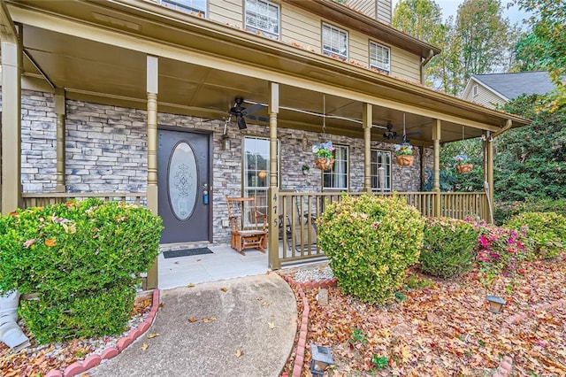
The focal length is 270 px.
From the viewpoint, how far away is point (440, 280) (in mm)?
3779

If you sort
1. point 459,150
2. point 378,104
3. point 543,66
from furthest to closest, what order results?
point 459,150 > point 543,66 > point 378,104

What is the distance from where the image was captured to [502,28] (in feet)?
53.6

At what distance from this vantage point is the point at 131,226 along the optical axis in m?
2.17

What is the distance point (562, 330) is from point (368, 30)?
21.2 ft

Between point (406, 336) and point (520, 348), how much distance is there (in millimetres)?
1057

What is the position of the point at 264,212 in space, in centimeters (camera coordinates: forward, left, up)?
(571, 38, -52)

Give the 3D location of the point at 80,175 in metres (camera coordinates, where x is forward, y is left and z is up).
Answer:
(4.11, 3.08, 0.20)

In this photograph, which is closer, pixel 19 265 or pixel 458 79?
pixel 19 265

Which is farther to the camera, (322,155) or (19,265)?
(322,155)

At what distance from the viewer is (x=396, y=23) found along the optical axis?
626 inches

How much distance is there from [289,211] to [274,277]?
2246 mm

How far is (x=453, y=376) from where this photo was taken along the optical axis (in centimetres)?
210

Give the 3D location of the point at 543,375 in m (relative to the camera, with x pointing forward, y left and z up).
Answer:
(2.18, -2.10, -1.51)

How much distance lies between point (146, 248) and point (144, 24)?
2.15 metres

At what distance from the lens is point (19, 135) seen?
7.94 ft

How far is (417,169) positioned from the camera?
26.8ft

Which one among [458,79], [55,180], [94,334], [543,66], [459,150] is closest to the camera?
[94,334]

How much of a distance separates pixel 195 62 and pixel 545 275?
19.4 ft

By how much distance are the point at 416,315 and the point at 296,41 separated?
536cm

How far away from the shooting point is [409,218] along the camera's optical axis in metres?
3.10

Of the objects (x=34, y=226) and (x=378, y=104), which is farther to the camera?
(x=378, y=104)

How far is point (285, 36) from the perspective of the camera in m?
5.52
